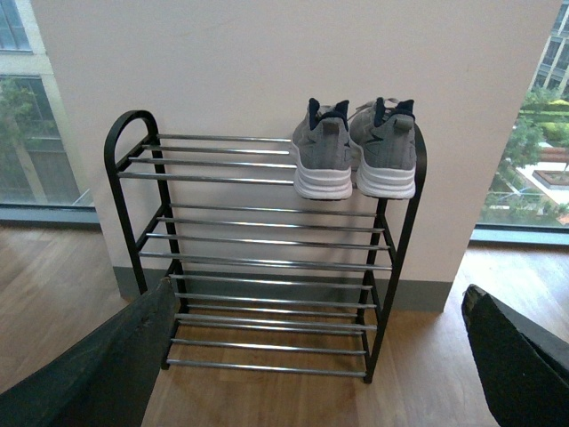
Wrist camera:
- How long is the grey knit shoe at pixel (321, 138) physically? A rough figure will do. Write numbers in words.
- fourteen centimetres
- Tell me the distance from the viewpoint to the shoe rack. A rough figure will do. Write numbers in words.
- ninety-three centimetres
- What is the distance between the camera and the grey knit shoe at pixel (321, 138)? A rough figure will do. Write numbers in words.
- forty-six centimetres
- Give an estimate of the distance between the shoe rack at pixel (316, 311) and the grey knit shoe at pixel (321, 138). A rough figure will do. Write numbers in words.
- fifty-eight centimetres
